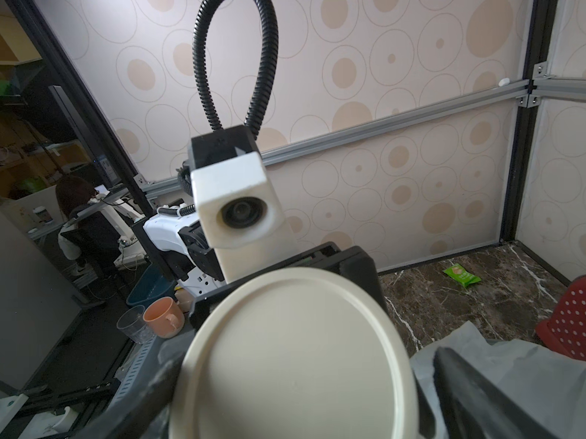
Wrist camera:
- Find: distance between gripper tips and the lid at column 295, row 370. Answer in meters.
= 0.008
